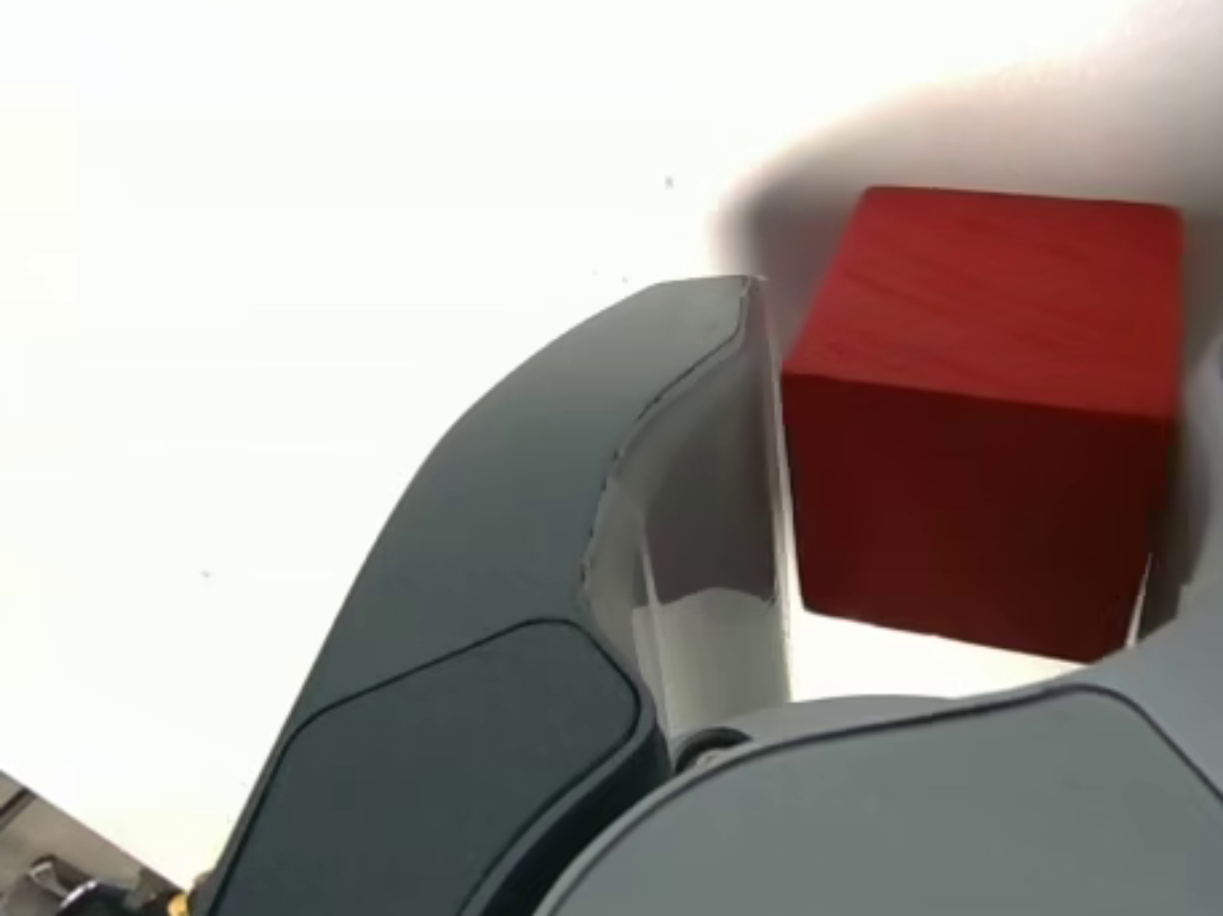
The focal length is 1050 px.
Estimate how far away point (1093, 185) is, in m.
0.129
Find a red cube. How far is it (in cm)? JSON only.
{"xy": [989, 412], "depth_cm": 10.1}
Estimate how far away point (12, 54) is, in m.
0.169
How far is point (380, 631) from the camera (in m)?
0.076
